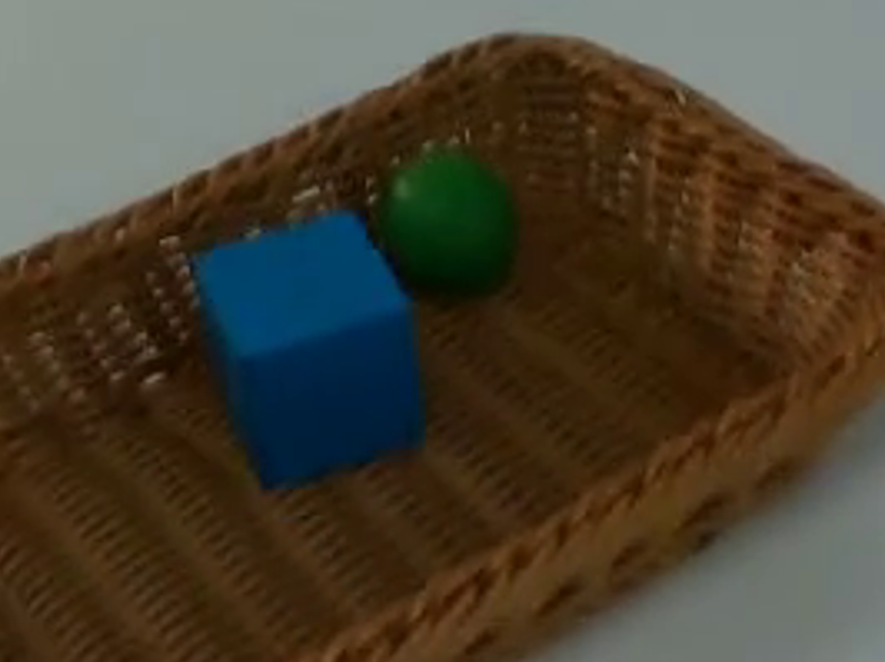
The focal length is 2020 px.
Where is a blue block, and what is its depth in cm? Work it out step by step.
Position in the image: (307, 314)
Endpoints: (283, 232), (350, 465)
Apparent size = √((350 - 283)² + (465 - 232)²) = 242 px
Real size ≈ 6.8 cm
Distance from the camera = focal length × real size / apparent size = 2020 × 6.8 / 242 = 56.8 cm
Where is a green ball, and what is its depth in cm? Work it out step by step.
Position in the image: (447, 224)
Endpoints: (447, 151), (447, 291)
Apparent size = 291 - 151 = 140 px
Real size ≈ 4.3 cm
Distance from the camera = focal length × real size / apparent size = 2020 × 4.3 / 140 = 62.0 cm
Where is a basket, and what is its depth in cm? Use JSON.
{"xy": [4, 464], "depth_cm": 57.8}
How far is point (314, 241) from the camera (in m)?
0.570
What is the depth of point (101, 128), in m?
0.717
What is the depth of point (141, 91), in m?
0.734
